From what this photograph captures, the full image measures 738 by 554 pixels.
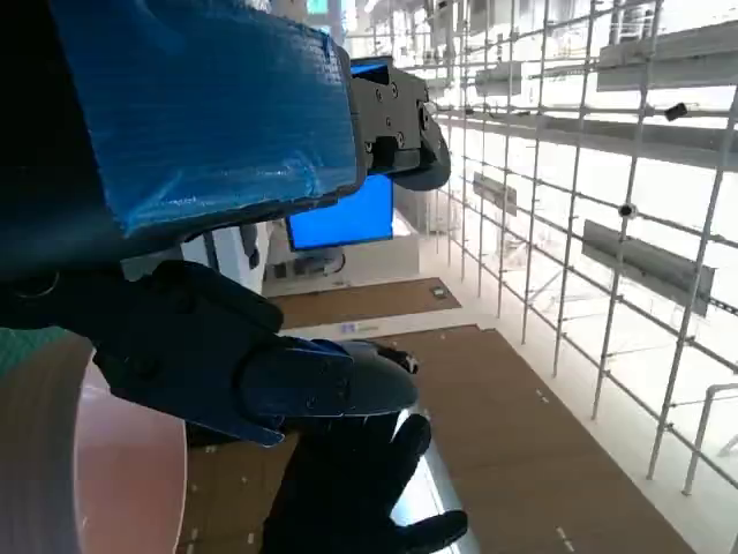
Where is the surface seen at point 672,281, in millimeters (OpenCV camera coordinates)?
(1625, 6, 2384)

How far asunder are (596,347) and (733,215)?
4.208 feet

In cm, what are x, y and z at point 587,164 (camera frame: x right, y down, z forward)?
(142.4, -74.6, 290.7)

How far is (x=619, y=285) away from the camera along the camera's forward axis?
9.049 ft

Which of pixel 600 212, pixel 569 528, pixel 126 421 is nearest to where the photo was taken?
pixel 126 421

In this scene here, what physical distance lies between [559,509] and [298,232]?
1.73 meters

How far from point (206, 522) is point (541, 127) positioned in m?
3.19

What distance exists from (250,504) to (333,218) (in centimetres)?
154.0

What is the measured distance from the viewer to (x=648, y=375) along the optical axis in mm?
2641

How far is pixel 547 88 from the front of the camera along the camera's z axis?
123.94 inches

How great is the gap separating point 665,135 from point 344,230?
1.90 m

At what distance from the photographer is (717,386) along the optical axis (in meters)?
2.26

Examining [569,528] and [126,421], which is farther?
[569,528]

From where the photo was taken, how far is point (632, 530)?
1.93 meters

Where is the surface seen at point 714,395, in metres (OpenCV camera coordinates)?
(1.782, 0.592, 2.299)

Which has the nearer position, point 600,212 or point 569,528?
point 569,528

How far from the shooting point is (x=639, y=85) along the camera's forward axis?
7.819 ft

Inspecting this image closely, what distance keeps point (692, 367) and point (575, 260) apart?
3.416 feet

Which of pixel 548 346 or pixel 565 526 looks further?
pixel 548 346

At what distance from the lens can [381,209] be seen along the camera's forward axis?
1424 millimetres

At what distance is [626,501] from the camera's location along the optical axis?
6.763 feet

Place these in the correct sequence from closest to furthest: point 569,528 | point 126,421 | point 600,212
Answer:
point 126,421 → point 569,528 → point 600,212

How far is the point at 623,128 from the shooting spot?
2542 mm
